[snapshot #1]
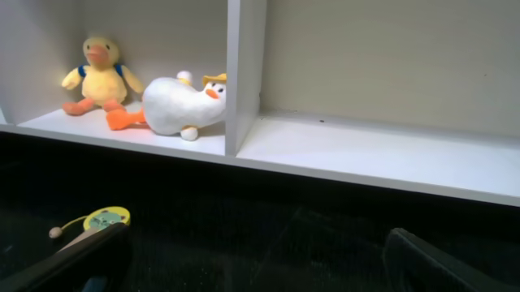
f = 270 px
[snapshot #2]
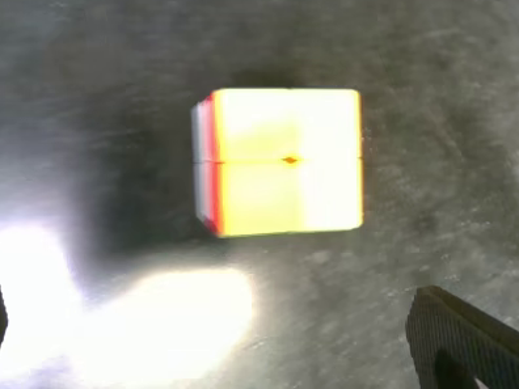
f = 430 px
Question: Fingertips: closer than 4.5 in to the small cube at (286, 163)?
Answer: yes

